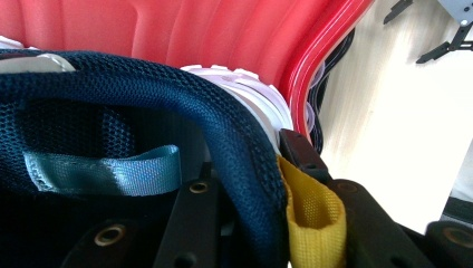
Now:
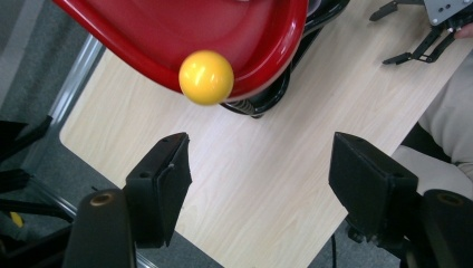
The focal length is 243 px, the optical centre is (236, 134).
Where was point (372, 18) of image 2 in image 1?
[386, 21]
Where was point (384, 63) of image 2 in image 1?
[419, 62]
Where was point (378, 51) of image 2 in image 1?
[408, 49]
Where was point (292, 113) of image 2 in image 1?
[337, 144]
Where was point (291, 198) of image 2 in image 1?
hidden
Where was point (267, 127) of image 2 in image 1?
hidden
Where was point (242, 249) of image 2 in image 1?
out of view
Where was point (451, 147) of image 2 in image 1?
out of view
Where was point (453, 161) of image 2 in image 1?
out of view
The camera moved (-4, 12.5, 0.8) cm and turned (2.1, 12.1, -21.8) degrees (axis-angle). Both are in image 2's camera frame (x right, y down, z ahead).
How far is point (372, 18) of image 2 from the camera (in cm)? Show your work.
In image 1: (386, 21)
Lens distortion: small
Without the rotation = (386, 21) rotated by (-2.1, -12.1, 21.8) degrees = (347, 90)
Disparity in y = 90 - 18 = 72 px
Pixels from centre = 90 - 134 = -44 px
Depth = (focal length * move down - pixels from centre * move ahead) / disparity = (243 * 12.5 - (-44) * 0.8) / 72 = (3037.5 - (-35.2)) / 72 = 3072.7 / 72 = 42.7 cm
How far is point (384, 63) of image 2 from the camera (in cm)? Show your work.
In image 1: (419, 62)
Lens distortion: small
Without the rotation = (419, 62) rotated by (-2.1, -12.1, 21.8) degrees = (359, 134)
Disparity in y = 134 - 63 = 71 px
Pixels from centre = 134 - 134 = 0 px
Depth = (focal length * move down - pixels from centre * move ahead) / disparity = (243 * 12.5 - 0 * 0.8) / 71 = (3037.5 - 0) / 71 = 3037.5 / 71 = 42.8 cm
